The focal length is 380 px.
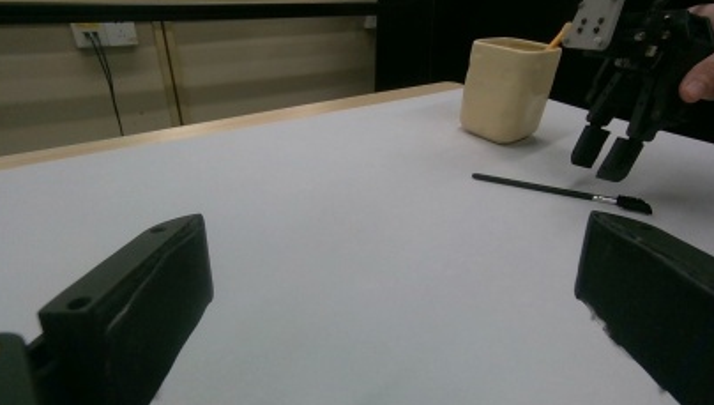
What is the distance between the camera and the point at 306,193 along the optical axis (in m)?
0.35

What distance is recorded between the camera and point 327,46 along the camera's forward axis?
5.701ft

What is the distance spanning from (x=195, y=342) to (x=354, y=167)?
23.8cm

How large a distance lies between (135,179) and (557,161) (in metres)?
0.45

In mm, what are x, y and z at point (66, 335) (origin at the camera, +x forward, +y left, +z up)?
(53, 41, -19)

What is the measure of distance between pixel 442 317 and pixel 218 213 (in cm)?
19.6

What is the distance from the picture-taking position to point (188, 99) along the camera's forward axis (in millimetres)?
1481

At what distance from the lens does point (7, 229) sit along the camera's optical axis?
0.930ft

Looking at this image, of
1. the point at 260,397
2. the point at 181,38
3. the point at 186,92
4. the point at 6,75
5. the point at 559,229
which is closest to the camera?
the point at 260,397

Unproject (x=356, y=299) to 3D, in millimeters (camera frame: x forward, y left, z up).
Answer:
(243, 1, -61)

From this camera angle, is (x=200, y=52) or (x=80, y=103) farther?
(x=200, y=52)

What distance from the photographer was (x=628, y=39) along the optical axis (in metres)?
0.30

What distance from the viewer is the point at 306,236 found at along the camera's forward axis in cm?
29.6

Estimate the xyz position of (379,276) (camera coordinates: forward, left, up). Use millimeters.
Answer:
(262, -15, -51)

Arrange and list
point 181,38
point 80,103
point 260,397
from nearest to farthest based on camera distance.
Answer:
1. point 260,397
2. point 80,103
3. point 181,38

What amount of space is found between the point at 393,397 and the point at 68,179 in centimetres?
34.5

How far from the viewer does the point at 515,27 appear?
3.498 ft

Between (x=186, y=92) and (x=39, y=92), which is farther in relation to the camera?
(x=186, y=92)

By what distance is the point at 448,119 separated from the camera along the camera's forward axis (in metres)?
0.54

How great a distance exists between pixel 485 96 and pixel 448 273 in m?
0.27

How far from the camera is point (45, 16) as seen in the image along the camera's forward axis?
0.83m

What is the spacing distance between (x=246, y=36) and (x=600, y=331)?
1580mm

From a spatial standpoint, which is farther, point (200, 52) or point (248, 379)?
point (200, 52)
